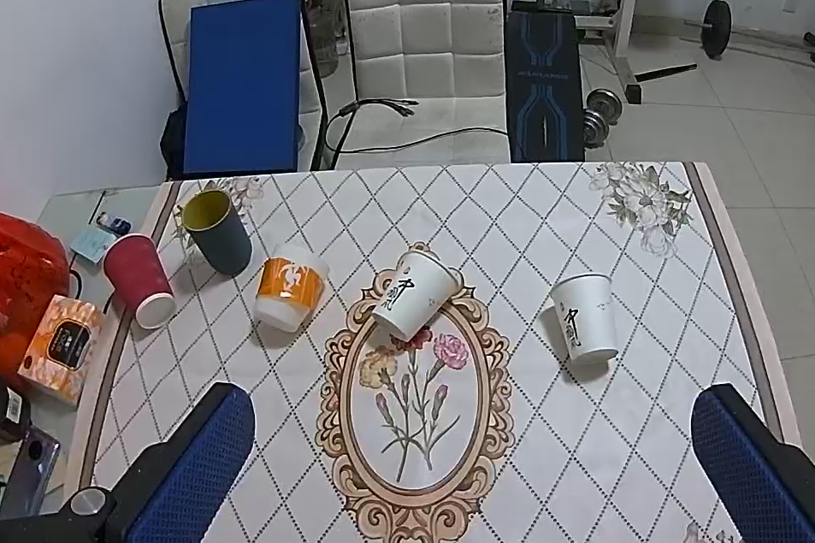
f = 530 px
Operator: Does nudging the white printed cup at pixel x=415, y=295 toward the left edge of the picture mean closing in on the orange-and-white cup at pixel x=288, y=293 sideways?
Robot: yes
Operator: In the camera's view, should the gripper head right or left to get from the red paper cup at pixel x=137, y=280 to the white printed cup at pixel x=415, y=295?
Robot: right
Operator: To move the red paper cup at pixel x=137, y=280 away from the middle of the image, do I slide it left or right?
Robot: left
